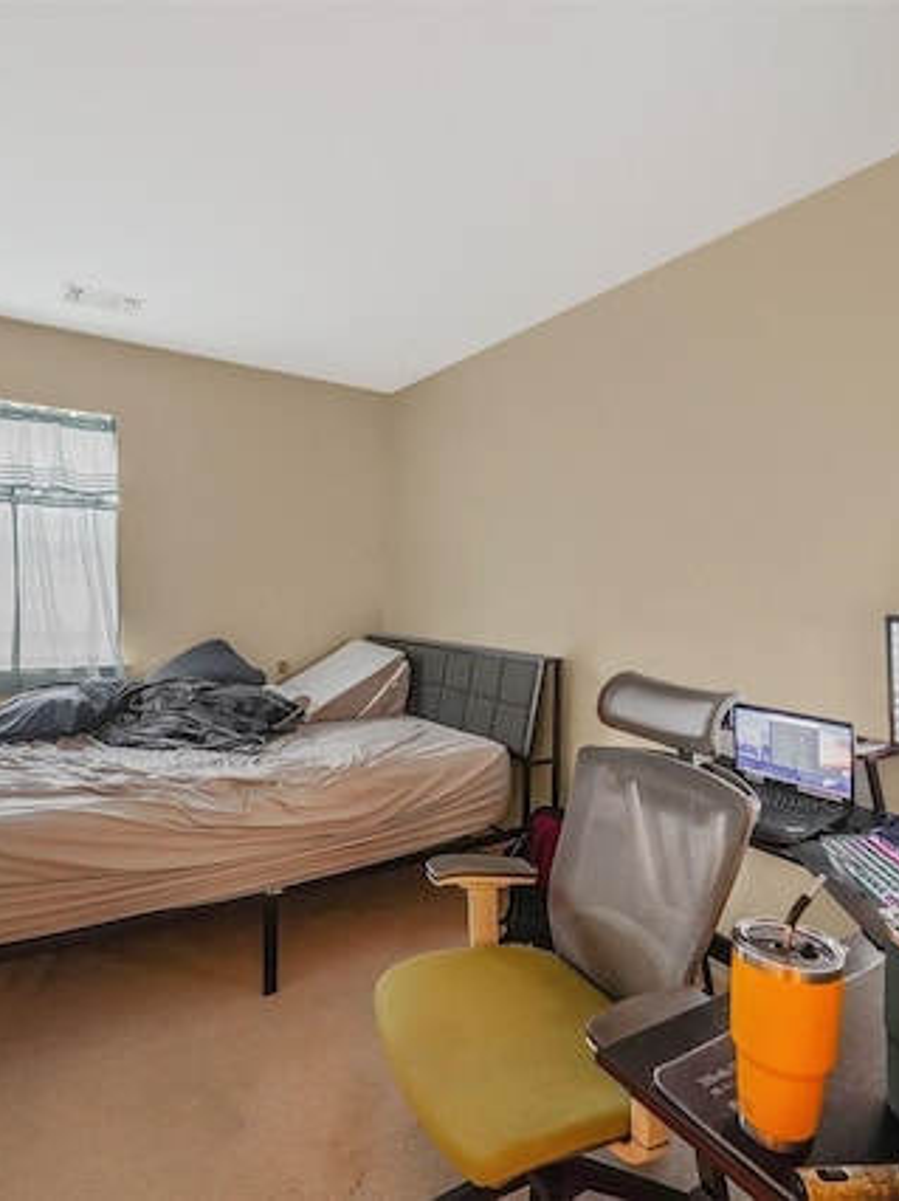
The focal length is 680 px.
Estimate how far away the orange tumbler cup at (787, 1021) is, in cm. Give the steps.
Edge pixels: (792, 924), (774, 1151)
Real span ~ 23.9 cm
Span in the image = sqrt((792 - 774)**2 + (1151 - 924)**2) = 228 px
Distance = focal length * real span / span in the image = 680 * 23.9 / 228 = 71.3 cm
